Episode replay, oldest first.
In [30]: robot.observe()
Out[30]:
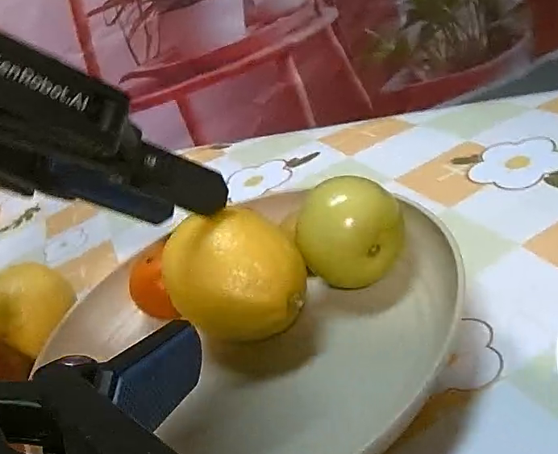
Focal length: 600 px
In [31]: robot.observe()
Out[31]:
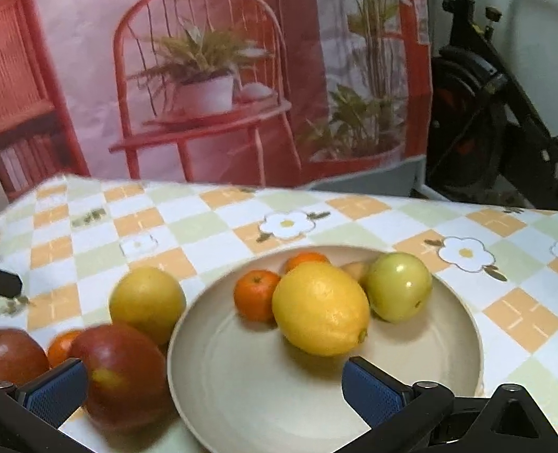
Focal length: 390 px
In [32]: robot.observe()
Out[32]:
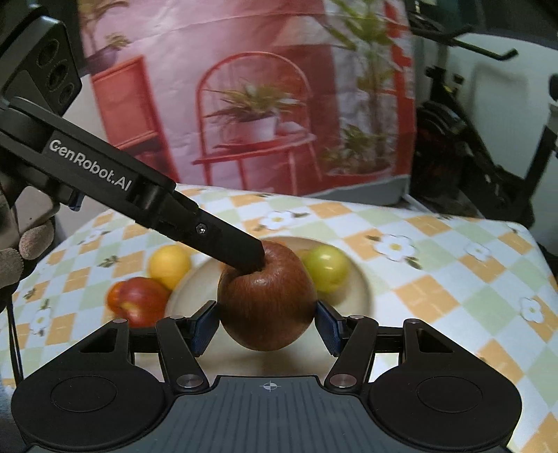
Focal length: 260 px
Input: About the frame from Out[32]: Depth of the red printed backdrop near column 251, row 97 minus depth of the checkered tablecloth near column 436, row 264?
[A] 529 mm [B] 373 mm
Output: A
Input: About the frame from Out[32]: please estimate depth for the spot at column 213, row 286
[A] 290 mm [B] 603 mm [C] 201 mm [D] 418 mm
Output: A
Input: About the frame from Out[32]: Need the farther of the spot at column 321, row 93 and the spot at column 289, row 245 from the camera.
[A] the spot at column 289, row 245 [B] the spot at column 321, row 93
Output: B
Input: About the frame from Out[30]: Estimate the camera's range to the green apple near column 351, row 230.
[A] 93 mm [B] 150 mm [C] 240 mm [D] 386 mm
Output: C
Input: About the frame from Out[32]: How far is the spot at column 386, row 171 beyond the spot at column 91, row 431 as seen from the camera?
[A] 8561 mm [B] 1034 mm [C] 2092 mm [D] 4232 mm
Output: B
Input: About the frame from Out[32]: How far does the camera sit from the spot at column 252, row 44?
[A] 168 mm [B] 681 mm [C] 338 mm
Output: B
